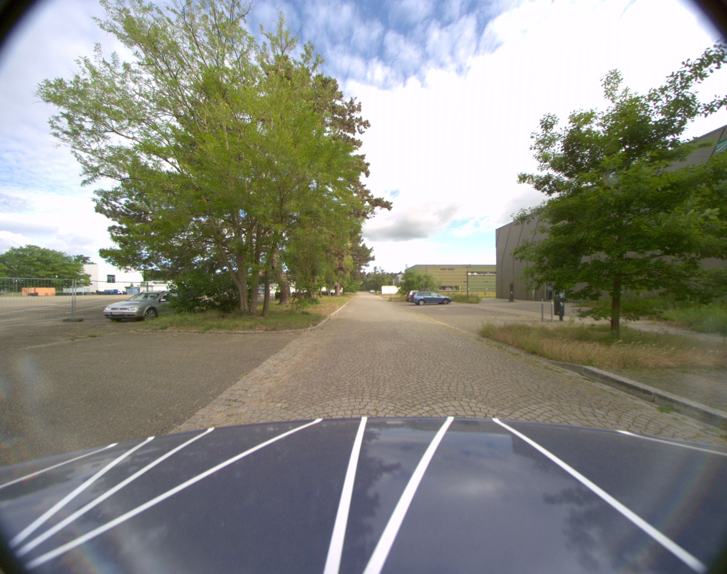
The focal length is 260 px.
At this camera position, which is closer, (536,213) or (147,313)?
(536,213)

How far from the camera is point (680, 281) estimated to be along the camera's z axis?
20.7ft

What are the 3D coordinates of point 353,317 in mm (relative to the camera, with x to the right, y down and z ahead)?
(-705, 1710, 15471)

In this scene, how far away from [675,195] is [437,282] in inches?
2785

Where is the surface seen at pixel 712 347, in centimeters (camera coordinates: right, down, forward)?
(860, 144, 632)

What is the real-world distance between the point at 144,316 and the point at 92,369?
26.3 ft

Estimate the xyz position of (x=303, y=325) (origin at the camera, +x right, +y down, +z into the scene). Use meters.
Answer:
(-2.68, 1.57, 11.11)

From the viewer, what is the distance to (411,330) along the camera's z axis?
10581 millimetres

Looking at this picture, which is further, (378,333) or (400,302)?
(400,302)

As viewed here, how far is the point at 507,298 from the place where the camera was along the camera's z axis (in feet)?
110

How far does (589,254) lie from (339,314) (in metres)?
13.6

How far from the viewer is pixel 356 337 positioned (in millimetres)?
9227

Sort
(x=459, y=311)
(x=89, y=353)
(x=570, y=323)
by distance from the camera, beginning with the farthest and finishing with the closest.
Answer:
(x=459, y=311)
(x=570, y=323)
(x=89, y=353)

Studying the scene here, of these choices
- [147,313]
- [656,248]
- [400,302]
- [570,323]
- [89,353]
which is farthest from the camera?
[400,302]

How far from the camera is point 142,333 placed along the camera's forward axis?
9667 mm

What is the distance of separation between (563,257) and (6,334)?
19.2 m

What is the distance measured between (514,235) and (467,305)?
14.4 m

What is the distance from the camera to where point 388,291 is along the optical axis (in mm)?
76097

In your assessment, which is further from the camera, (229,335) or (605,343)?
(229,335)

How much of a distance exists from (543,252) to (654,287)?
242 centimetres

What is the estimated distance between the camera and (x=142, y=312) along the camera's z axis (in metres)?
11.9

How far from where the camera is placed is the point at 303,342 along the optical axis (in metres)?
8.65

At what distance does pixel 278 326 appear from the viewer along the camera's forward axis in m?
10.5
